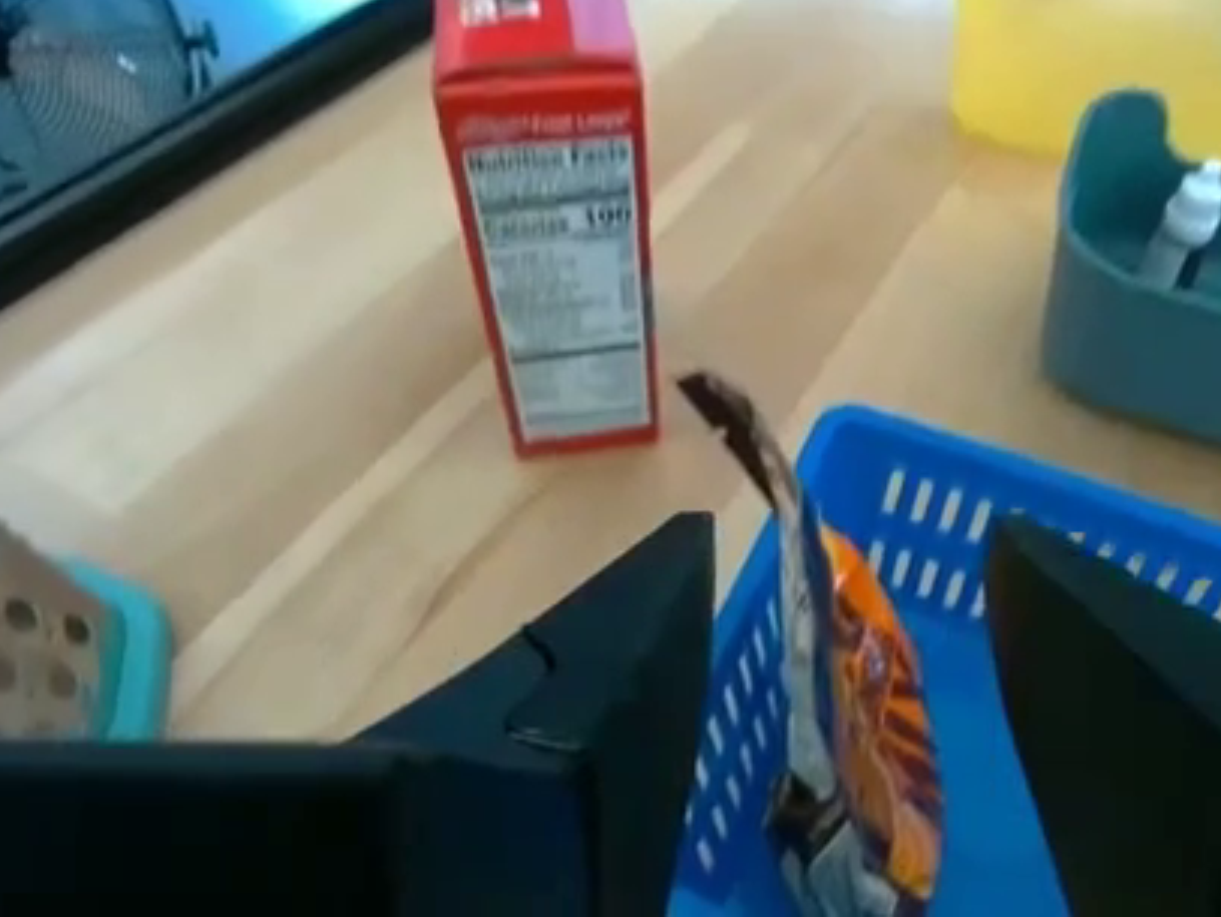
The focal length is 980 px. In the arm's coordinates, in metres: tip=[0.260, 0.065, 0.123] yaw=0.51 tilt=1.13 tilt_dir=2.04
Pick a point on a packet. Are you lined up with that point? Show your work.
Packet: at (852, 822)
Where the gripper would land if lowered straight down: (819, 671)
Gap right in the picture ≈ 0.007 m
Gap up in the picture ≈ -0.013 m
Picture right, in the arm's axes = (cos(yaw), sin(yaw)) = (cos(0.51), sin(0.51)) = (0.873, 0.488)
Picture up, in the arm's axes = (-sin(yaw), cos(yaw)) = (-0.488, 0.873)
Move = gap right * picture right + gap up * picture up = 0.007 * (0.873, 0.488) + (-0.013) * (-0.488, 0.873) = (0.012, -0.008) m
Target = tip + move = (0.260, 0.065) + (0.012, -0.008) = (0.272, 0.057) m
Distance to move = sqrt(0.012^2 + (-0.008)^2) = 0.014 m
Lined up (within 0.02 m)? 0.014 < 0.02, so yes
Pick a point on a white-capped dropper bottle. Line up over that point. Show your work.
White-capped dropper bottle: at (1192, 211)
Where the gripper would land if lowered straight down: (819, 671)
Gap right in the picture ≈ 0.134 m
Gap up in the picture ≈ 0.191 m
Picture right, in the arm's axes = (cos(yaw), sin(yaw)) = (cos(0.51), sin(0.51)) = (0.873, 0.488)
Picture up, in the arm's axes = (-sin(yaw), cos(yaw)) = (-0.488, 0.873)
Move = gap right * picture right + gap up * picture up = 0.134 * (0.873, 0.488) + 0.191 * (-0.488, 0.873) = (0.024, 0.232) m
Target = tip + move = (0.260, 0.065) + (0.024, 0.232) = (0.284, 0.297) m
Distance to move = sqrt(0.024^2 + 0.232^2) = 0.233 m
Lined up before the move (within 0.02 m)? 0.233 >= 0.02, so no
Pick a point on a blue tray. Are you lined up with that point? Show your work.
Blue tray: at (912, 485)
Where the gripper would land if lowered straight down: (819, 671)
Gap right in the picture ≈ 0.033 m
Gap up in the picture ≈ 0.079 m
Picture right, in the arm's axes = (cos(yaw), sin(yaw)) = (cos(0.51), sin(0.51)) = (0.873, 0.488)
Picture up, in the arm's axes = (-sin(yaw), cos(yaw)) = (-0.488, 0.873)
Move = gap right * picture right + gap up * picture up = 0.033 * (0.873, 0.488) + 0.079 * (-0.488, 0.873) = (-0.010, 0.085) m
Target = tip + move = (0.260, 0.065) + (-0.010, 0.085) = (0.250, 0.150) m
Distance to move = sqrt((-0.010)^2 + 0.085^2) = 0.086 m
Lined up (within 0.02 m)? 0.086 >= 0.02, so no
